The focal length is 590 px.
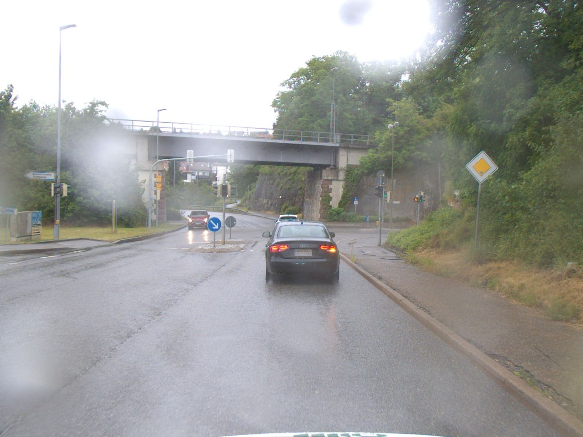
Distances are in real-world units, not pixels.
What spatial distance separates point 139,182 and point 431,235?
43686mm

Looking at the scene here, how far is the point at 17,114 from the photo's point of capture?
52.1 metres

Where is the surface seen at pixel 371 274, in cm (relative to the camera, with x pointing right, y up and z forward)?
(207, -137, 1518)

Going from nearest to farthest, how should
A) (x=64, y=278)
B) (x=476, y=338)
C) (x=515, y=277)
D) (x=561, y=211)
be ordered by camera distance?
1. (x=476, y=338)
2. (x=561, y=211)
3. (x=515, y=277)
4. (x=64, y=278)

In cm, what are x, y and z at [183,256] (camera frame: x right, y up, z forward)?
(-442, -147, 2419)

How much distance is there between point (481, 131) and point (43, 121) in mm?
43302

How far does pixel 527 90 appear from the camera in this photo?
1898 centimetres

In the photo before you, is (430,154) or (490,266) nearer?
(490,266)

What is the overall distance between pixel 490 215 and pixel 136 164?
4886cm

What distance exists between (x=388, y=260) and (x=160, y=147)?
45.0 m

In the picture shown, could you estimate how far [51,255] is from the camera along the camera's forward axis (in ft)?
73.1

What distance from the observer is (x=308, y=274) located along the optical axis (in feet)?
42.4

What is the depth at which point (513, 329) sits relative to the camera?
25.8 feet

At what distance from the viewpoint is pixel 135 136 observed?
195 feet

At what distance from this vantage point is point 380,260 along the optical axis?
20.0 meters

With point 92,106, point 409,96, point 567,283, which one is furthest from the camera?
point 92,106

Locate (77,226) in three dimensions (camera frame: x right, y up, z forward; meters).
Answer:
(-16.34, -0.58, 45.43)

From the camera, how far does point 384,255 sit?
75.3 feet

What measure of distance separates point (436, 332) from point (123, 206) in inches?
1673

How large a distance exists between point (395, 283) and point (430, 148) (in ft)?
160

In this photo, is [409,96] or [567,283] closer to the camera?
[567,283]

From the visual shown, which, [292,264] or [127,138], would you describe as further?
[127,138]

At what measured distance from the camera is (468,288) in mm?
13043
